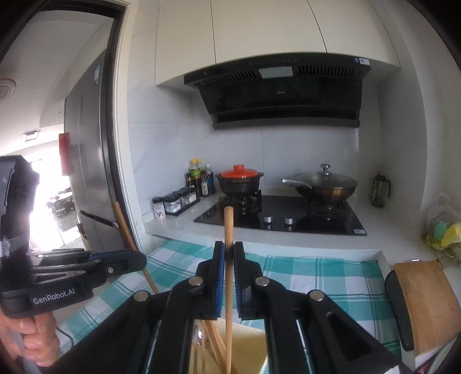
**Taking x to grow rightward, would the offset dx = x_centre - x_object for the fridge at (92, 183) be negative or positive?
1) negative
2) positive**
2

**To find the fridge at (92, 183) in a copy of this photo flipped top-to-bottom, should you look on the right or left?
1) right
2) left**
2

